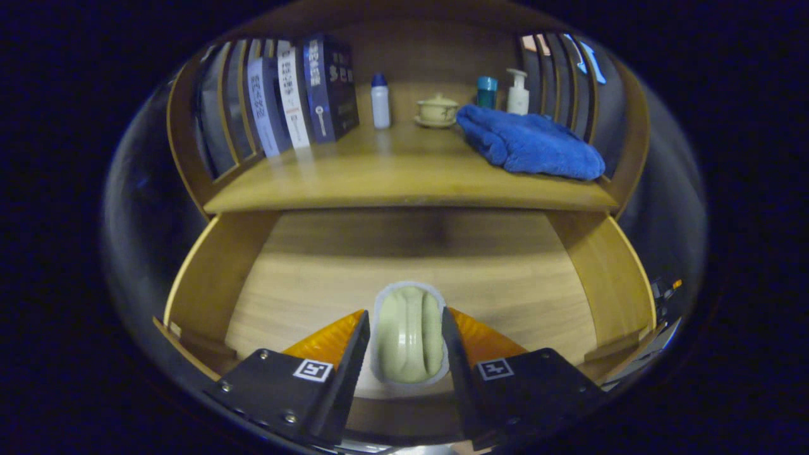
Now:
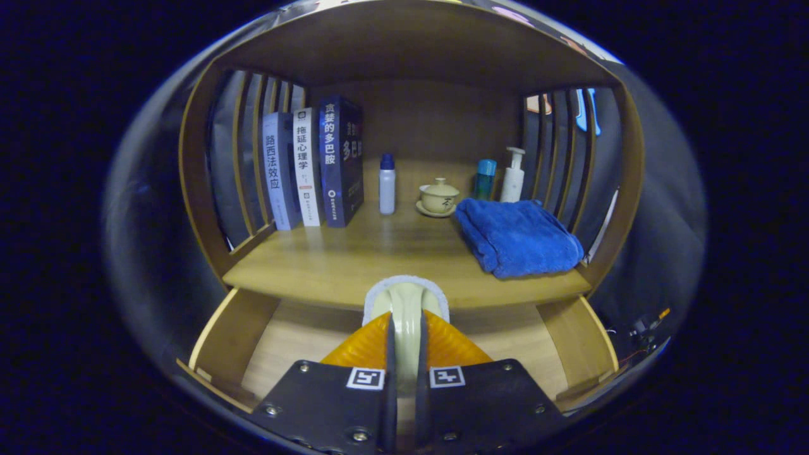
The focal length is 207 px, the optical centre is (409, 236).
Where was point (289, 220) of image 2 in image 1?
[278, 144]
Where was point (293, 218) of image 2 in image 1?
[282, 143]
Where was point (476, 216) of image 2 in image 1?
[478, 116]
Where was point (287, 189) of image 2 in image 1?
[275, 118]
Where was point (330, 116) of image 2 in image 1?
[313, 48]
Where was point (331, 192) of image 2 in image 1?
[318, 108]
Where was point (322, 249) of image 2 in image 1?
[312, 162]
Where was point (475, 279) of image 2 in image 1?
[483, 172]
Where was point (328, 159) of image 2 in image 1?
[314, 81]
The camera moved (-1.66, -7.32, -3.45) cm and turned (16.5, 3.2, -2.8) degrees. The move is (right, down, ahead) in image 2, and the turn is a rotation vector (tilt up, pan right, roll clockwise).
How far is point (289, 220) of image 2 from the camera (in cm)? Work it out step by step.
Match in image 1: (278, 144)
Lens distortion: too large to triangulate
Depth by eye ≈ 34.0 cm
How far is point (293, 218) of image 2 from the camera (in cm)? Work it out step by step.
Match in image 1: (282, 143)
Lens distortion: too large to triangulate
Depth by eye ≈ 35.0 cm
